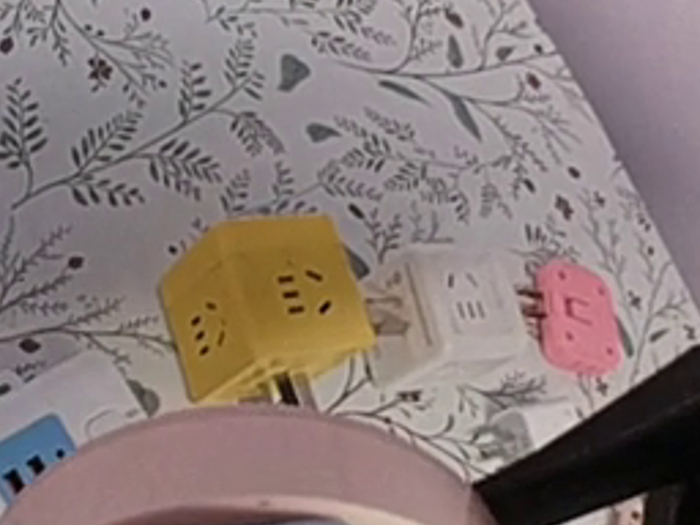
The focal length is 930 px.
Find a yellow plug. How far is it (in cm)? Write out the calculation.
Pixel: (261, 302)
Edges: (173, 333), (351, 271)
Size in pixels = √((351 − 173)² + (333 − 271)²) = 188 px
Physical size ≈ 7.8 cm
Depth = focal length × physical size / size in pixels = 930 × 7.8 / 188 = 38.6 cm
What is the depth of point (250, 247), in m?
0.36
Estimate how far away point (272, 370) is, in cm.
36.0
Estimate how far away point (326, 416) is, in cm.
13.9
